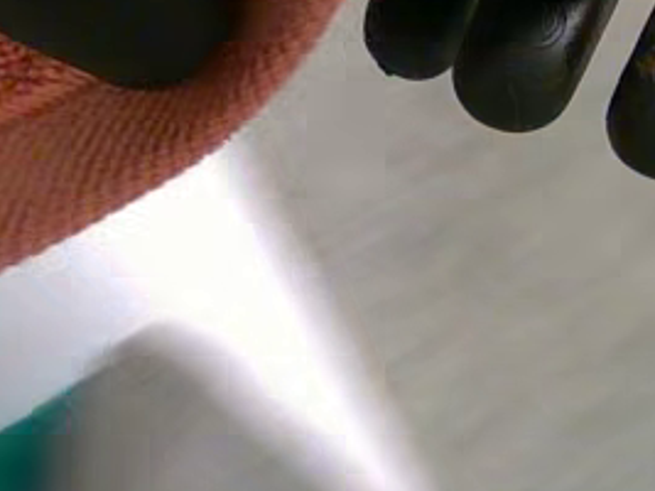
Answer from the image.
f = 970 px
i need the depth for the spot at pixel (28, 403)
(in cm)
41.9 cm, roughly.
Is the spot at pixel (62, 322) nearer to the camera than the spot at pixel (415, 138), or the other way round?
I'd say the spot at pixel (62, 322).
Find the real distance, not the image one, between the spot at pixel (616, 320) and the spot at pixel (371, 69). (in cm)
approx 21.3 cm
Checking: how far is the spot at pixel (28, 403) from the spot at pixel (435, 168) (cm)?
About 28.3 cm apart.
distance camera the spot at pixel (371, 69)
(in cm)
Approximately 59.1 cm.
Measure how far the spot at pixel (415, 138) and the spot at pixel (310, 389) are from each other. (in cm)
Roughly 18.2 cm.
